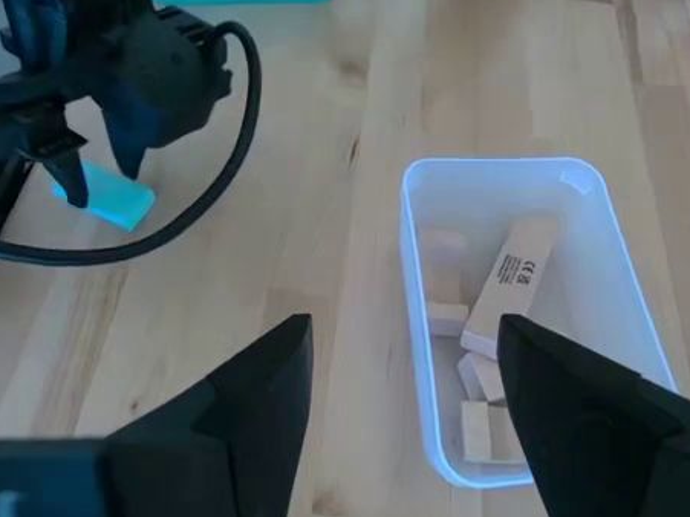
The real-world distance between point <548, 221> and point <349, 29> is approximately 264 mm.
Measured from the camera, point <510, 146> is 400 mm away.
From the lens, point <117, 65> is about 238 mm away.
